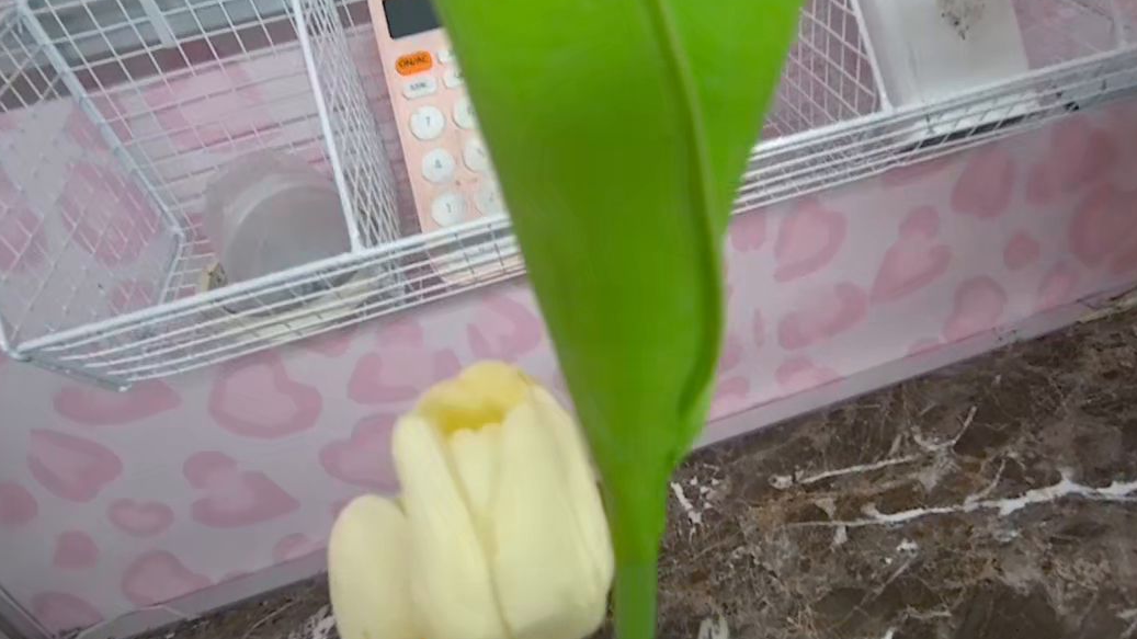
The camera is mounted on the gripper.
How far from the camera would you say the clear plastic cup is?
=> about 305 millimeters
